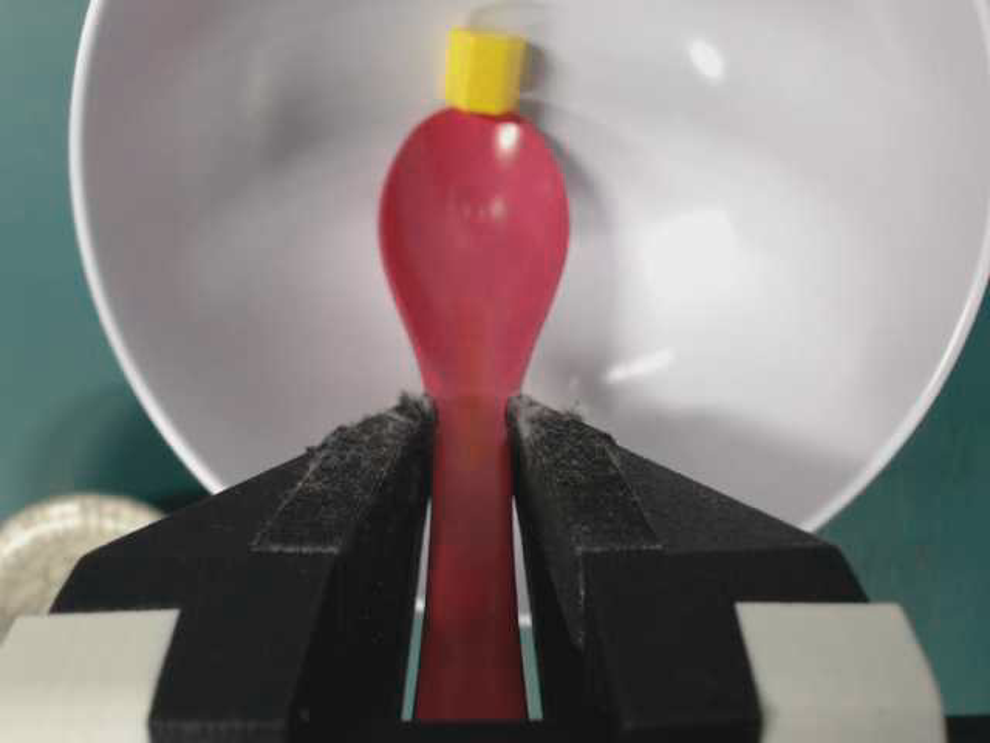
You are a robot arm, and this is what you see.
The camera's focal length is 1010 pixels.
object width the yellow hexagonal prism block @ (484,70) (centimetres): 1.5
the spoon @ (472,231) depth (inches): 7.3
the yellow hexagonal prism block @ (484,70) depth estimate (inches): 7.7
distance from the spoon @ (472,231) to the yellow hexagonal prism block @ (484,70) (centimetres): 3.4
